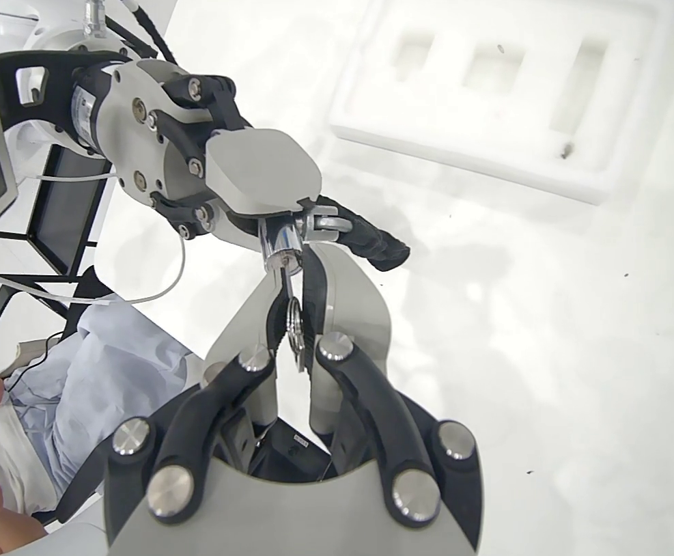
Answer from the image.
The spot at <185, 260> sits 527 mm from the camera.
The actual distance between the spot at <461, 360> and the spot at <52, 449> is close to 830 mm.
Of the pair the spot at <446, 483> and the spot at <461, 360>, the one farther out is the spot at <461, 360>.
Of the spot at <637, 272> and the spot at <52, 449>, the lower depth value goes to the spot at <637, 272>.
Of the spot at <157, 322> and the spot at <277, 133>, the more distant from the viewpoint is the spot at <157, 322>.
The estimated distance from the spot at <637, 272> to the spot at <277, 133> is 374 mm.
